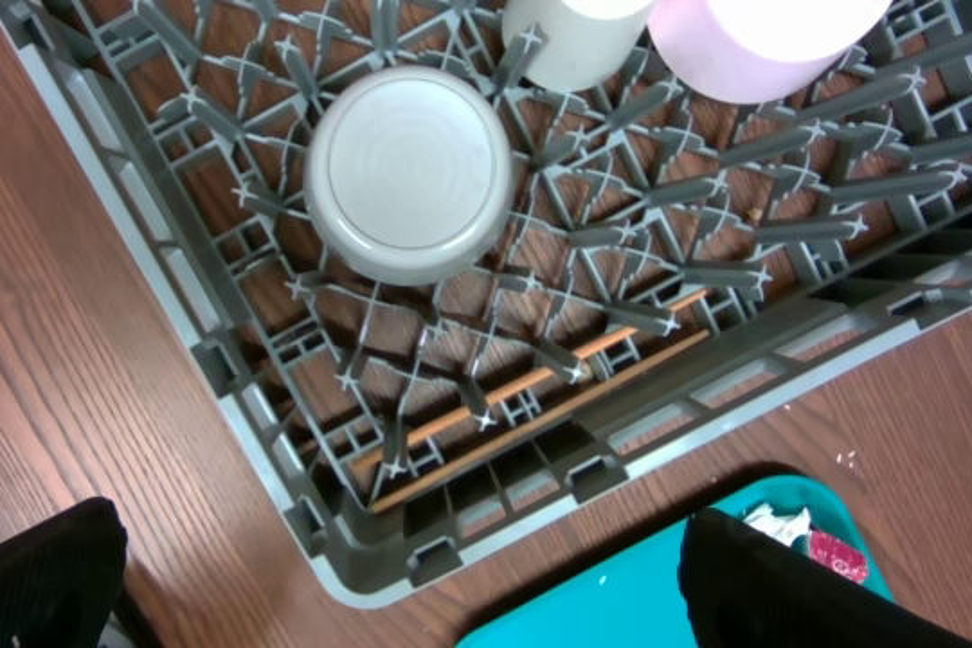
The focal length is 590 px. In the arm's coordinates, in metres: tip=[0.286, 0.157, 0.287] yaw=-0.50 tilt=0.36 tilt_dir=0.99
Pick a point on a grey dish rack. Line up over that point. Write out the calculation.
Grey dish rack: at (873, 296)
Going straight down, the gripper lands at: (391, 333)
Offset right in the image ≈ 0.272 m
Offset up in the image ≈ 0.029 m
Image right, in the arm's axes = (cos(yaw), sin(yaw)) = (cos(-0.50), sin(-0.50)) = (0.878, -0.479)
Image up, in the arm's axes = (-sin(yaw), cos(yaw)) = (0.479, 0.878)
Move = offset right × image right + offset up × image up = 0.272 × (0.878, -0.479) + 0.029 × (0.479, 0.878) = (0.253, -0.105) m
Target = tip + move = (0.286, 0.157) + (0.253, -0.105) = (0.539, 0.052) m
Distance to move = √(0.253² + (-0.105)²) = 0.274 m
Lined up to begin with (within 0.02 m)? 0.274 ≥ 0.02, so no
